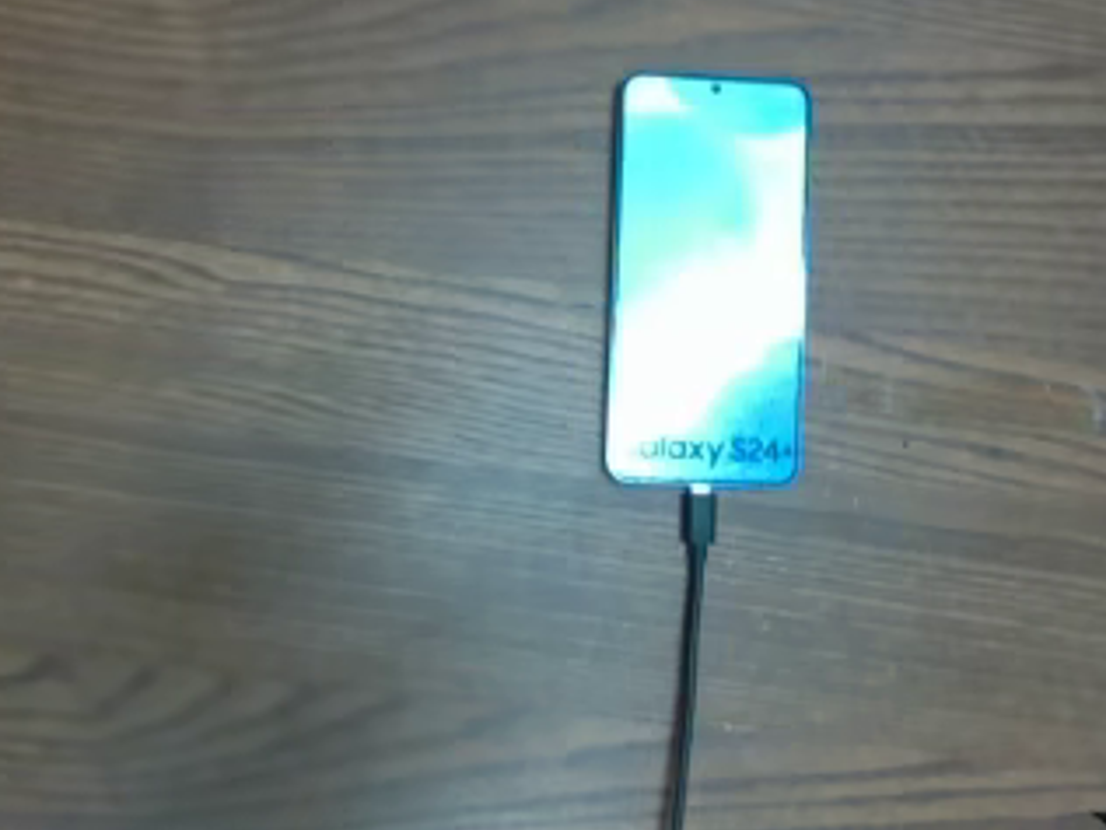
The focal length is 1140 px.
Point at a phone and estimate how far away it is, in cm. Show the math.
Location: (715, 131)
Edges: (702, 481), (716, 79)
Apparent size = sqrt((716 - 702)**2 + (481 - 79)**2) = 402 px
Real size ~ 15.5 cm
Distance from the camera = focal length * real size / apparent size = 1140 * 15.5 / 402 = 44.0 cm
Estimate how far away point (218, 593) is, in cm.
43.4
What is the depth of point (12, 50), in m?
0.429
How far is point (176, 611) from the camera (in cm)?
43.3
